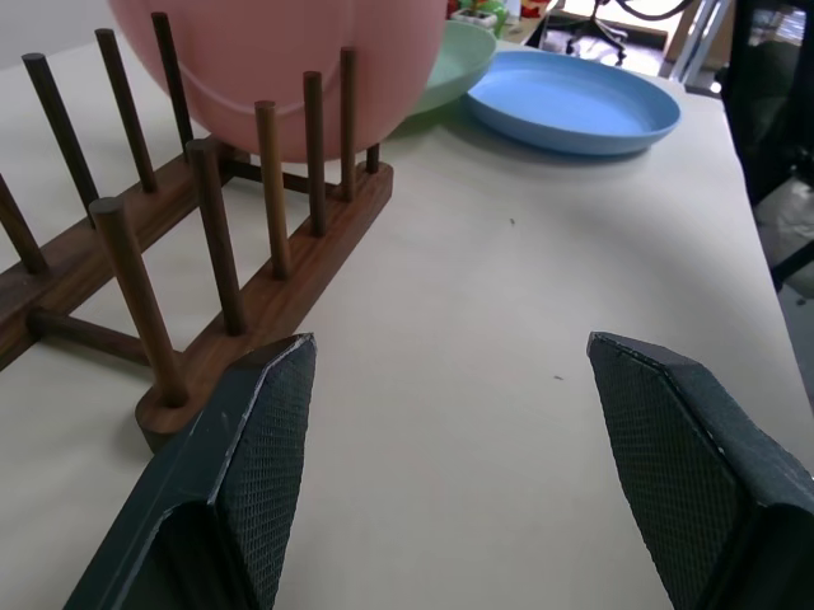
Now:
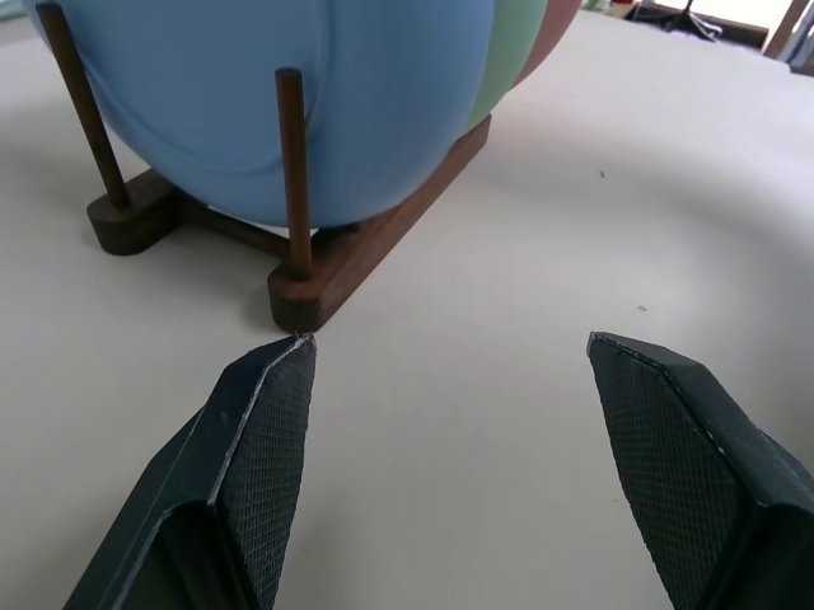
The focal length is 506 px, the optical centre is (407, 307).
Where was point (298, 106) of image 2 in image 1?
moved
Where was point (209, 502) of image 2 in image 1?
on the gripper
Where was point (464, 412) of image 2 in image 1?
[384, 496]
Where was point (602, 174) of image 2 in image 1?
[515, 207]
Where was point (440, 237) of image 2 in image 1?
[354, 296]
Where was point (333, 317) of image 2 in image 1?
hidden
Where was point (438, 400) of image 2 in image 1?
[356, 487]
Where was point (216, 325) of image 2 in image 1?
[114, 431]
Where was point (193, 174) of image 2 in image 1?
moved
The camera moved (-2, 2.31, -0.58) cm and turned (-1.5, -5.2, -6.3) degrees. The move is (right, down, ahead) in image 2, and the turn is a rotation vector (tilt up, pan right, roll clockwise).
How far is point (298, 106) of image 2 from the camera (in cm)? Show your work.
In image 1: it moved, so can't triangulate
Depth ≈ 14.3 cm
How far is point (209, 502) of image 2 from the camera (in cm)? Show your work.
In image 1: it moves with the camera, so can't triangulate
Depth ≈ 5.7 cm
